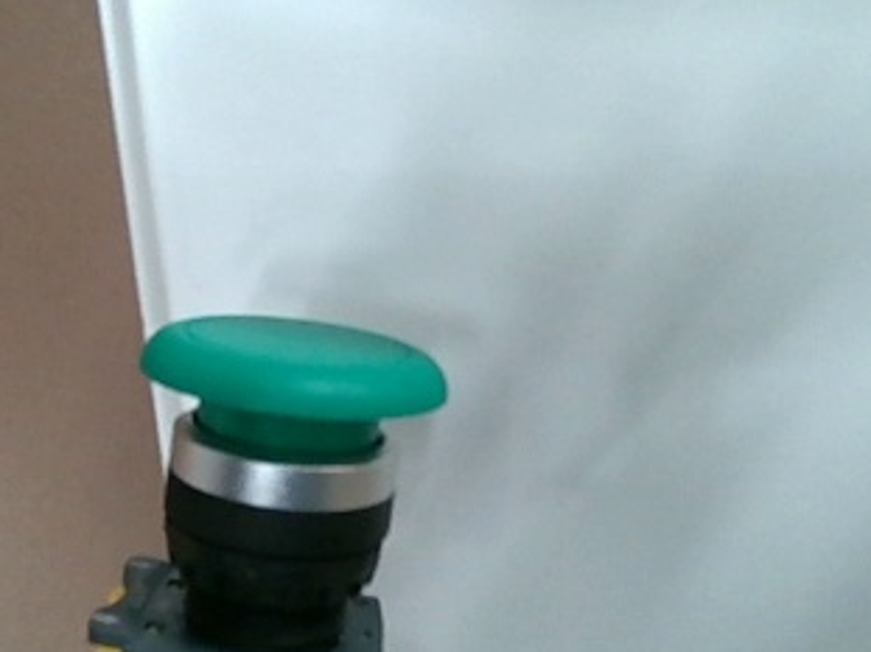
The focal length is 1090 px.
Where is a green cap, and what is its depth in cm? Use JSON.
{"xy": [292, 370], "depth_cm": 13.1}
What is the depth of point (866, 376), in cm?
22.8
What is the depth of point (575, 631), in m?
0.26
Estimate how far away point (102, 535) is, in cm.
29.3
